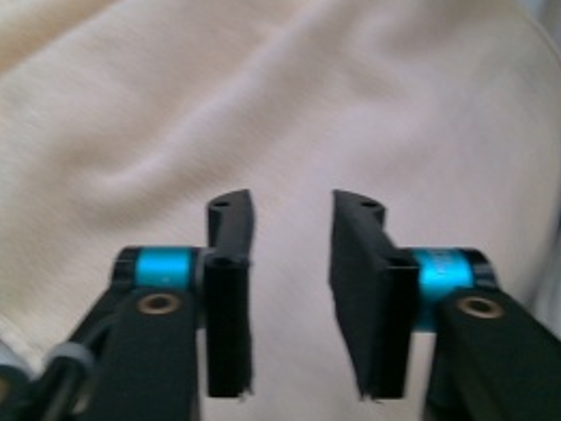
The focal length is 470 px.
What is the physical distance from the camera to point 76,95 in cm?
22.9

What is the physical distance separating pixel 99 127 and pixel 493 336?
8.14 inches

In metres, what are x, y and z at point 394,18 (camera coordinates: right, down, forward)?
(0.071, -0.121, 0.298)

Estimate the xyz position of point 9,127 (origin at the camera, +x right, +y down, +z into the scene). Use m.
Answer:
(-0.130, -0.040, 0.214)

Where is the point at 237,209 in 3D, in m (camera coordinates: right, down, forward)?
(-0.009, 0.000, 0.101)

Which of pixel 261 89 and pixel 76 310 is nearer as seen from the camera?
pixel 76 310

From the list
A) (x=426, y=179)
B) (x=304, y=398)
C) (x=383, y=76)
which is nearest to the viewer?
(x=304, y=398)

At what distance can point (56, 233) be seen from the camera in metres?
0.20

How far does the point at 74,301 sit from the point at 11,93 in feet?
0.38

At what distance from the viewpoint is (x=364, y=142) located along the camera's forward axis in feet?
0.81

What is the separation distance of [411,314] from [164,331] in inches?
1.60

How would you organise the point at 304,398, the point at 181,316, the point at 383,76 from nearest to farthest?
the point at 181,316 < the point at 304,398 < the point at 383,76

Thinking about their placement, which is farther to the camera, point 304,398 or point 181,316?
point 304,398

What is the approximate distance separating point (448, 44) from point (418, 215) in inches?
5.36

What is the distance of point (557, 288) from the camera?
10.20 inches

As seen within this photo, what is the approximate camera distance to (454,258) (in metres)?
0.08

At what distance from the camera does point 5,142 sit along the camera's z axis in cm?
21.0

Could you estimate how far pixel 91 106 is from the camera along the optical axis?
0.23 meters

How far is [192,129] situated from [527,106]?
0.635ft

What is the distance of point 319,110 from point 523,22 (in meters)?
0.16

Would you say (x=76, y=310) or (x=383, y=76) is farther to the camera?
(x=383, y=76)

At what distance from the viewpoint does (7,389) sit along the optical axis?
0.179 ft

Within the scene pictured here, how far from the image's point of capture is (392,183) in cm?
23.4
